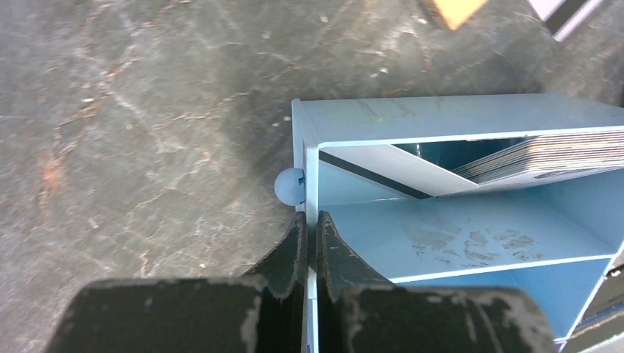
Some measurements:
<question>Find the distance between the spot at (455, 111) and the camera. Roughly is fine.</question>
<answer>16 cm.</answer>
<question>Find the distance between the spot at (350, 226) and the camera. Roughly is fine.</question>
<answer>19 cm.</answer>
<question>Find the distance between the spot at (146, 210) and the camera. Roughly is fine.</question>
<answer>20 cm.</answer>
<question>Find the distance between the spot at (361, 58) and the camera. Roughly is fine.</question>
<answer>17 cm.</answer>
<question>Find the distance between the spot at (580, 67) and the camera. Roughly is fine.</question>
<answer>20 cm.</answer>
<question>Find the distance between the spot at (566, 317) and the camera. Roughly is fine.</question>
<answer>20 cm.</answer>
